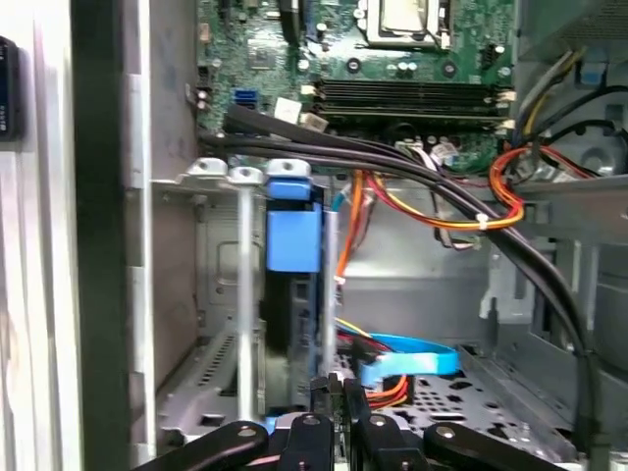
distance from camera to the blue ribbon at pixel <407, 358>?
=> about 14.9 cm
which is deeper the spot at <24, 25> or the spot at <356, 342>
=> the spot at <24, 25>
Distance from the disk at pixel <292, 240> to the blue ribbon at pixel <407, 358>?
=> about 6.7 cm
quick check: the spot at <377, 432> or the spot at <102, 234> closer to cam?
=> the spot at <377, 432>
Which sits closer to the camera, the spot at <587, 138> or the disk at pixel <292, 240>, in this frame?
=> the disk at pixel <292, 240>
